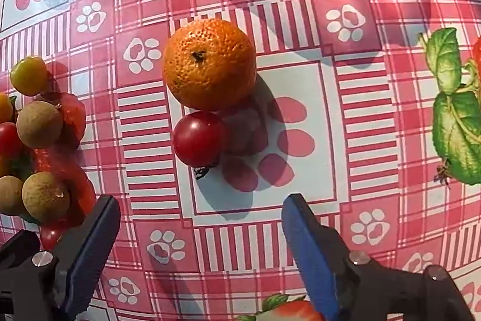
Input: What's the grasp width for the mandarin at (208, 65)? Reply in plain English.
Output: The mandarin at (208, 65): about 0.034 m.
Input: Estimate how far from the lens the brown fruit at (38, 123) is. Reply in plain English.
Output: I'd say 0.127 m.
